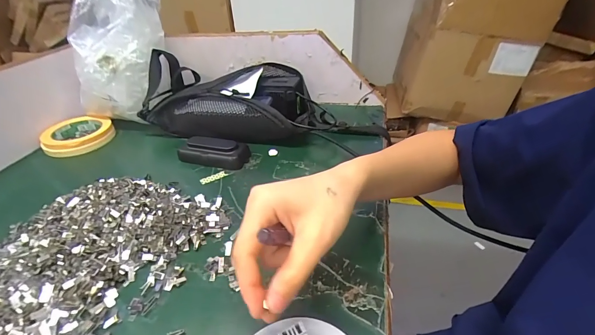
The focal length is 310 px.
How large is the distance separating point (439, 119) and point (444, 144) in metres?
1.111

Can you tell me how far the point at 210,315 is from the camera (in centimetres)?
26.9

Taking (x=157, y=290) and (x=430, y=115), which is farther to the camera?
(x=430, y=115)

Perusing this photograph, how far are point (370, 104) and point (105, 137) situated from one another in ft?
1.577

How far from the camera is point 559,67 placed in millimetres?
1258

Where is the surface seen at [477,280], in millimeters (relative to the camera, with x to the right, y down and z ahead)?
(705, 441, 1203)

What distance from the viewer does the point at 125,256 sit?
0.310m

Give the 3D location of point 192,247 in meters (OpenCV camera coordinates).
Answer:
(-0.112, 0.086, 0.329)

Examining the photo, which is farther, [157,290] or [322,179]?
[157,290]

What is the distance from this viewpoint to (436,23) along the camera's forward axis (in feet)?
3.949

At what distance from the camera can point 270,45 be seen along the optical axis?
1.815ft

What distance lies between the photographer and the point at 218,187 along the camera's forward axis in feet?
1.366

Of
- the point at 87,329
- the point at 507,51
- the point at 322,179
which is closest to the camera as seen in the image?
the point at 322,179

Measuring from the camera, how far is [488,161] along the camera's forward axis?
0.311 meters

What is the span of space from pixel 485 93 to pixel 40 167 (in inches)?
56.49

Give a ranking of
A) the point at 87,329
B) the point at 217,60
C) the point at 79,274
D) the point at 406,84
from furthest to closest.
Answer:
the point at 406,84 > the point at 217,60 > the point at 79,274 > the point at 87,329

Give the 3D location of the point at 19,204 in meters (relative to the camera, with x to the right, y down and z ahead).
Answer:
(-0.477, 0.064, 0.528)

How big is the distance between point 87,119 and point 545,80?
5.268 ft

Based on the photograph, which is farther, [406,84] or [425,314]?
[406,84]

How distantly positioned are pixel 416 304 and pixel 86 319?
4.033 ft

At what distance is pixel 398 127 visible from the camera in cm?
151.0

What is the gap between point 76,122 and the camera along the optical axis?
22.32 inches

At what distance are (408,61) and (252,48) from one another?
3.677 feet
